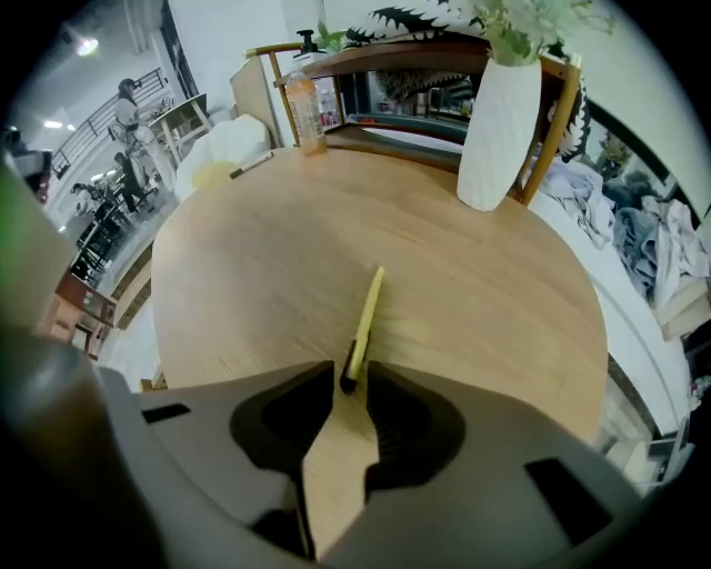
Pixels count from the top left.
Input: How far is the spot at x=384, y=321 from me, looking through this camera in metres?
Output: 0.129 m
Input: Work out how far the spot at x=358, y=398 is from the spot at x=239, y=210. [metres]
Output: 0.332 m
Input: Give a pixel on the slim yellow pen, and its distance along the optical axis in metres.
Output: x=366, y=317, 0.127 m
